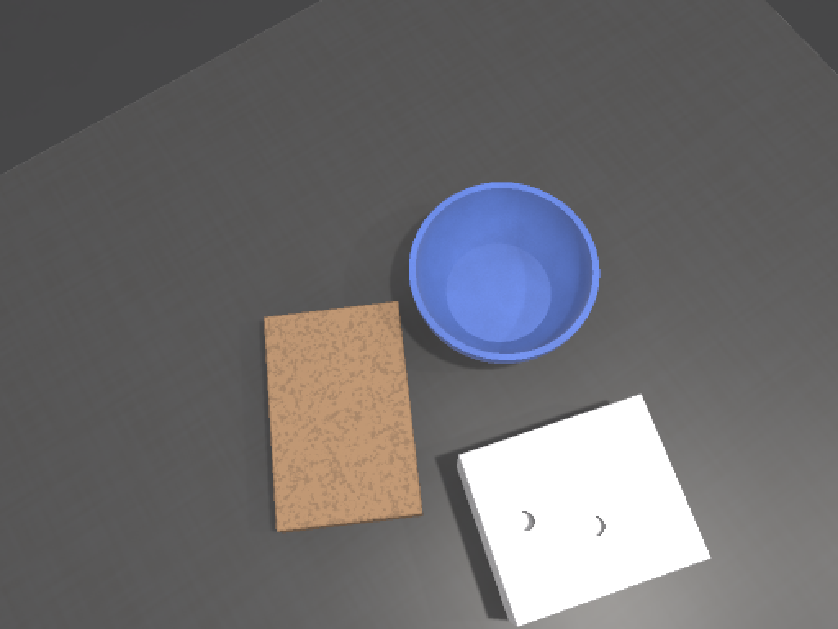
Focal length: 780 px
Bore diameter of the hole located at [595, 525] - 1.0 centimeters
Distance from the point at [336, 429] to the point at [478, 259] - 13.0 centimeters
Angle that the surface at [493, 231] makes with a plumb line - 40°
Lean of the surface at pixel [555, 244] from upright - 31°
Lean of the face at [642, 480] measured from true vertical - 90°
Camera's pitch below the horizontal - 72°
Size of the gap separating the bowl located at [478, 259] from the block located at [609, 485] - 3.5 centimeters
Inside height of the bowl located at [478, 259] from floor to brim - 3.8 centimeters
